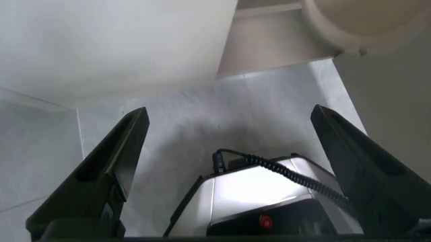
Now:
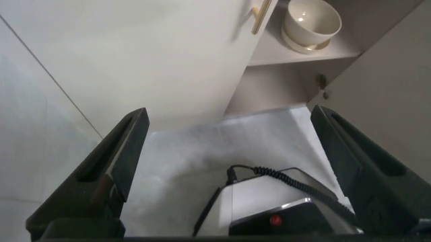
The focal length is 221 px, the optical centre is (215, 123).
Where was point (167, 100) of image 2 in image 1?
[123, 70]
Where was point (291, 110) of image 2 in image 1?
[312, 63]
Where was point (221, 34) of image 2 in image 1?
out of view
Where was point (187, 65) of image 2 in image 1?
[123, 27]
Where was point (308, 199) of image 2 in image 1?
[311, 195]
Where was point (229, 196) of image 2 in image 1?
[211, 191]
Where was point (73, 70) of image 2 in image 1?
out of view
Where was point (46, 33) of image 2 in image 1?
out of view
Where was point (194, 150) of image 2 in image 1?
[185, 116]
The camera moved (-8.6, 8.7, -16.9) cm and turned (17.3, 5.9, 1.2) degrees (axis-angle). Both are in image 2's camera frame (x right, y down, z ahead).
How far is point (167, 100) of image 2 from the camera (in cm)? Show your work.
Match in image 1: (123, 70)
Lens distortion: small
Without the rotation = (123, 70) rotated by (-17.3, -5.9, -1.2) degrees = (97, 139)
Disparity in x = 97 - 167 = -70 px
Pixels from centre = 97 - 215 = -118 px
Depth = (focal length · move right - pixels from centre · move ahead) / disparity = (221 · (-8.6) - (-118) · (-16.9)) / (-70) = (-1900.6 - 1994.2) / (-70) = -3894.8 / (-70) = 55.6 cm
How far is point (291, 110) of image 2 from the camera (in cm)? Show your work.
Match in image 1: (312, 63)
Lens distortion: small
Without the rotation = (312, 63) rotated by (-17.3, -5.9, -1.2) degrees = (283, 130)
Disparity in y = 130 - 110 = 20 px
Pixels from centre = 130 - 123 = 7 px
Depth = (focal length · move down - pixels from centre · move ahead) / disparity = (221 · 8.7 - 7 · (-16.9)) / 20 = (1922.7 - (-118.3)) / 20 = 2041 / 20 = 102.0 cm
